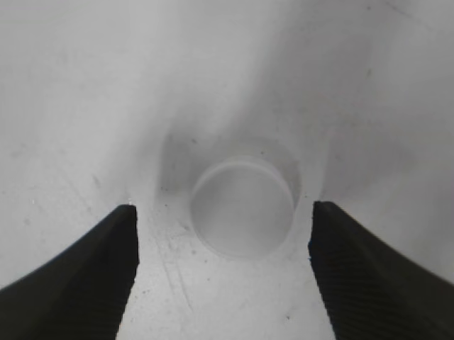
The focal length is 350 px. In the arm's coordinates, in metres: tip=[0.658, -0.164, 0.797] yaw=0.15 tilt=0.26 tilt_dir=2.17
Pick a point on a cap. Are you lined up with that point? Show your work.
Cap: pixel (243, 208)
Where the gripper would land: (229, 213)
Offset right in the picture: about 0.005 m
Offset up in the picture: about 0.002 m
Picture right, in the arm's axes = (cos(yaw), sin(yaw)) = (cos(0.15), sin(0.15)) = (0.989, 0.149)
Picture up, in the arm's axes = (-sin(yaw), cos(yaw)) = (-0.149, 0.989)
Move = offset right * picture right + offset up * picture up = 0.005 * (0.989, 0.149) + 0.002 * (-0.149, 0.989) = (0.005, 0.003) m
Target = tip + move = (0.658, -0.164) + (0.005, 0.003) = (0.663, -0.161) m
Distance to move = sqrt(0.005^2 + 0.003^2) = 0.006 m
Lined up (within 0.02 m)? 0.006 < 0.02, so yes
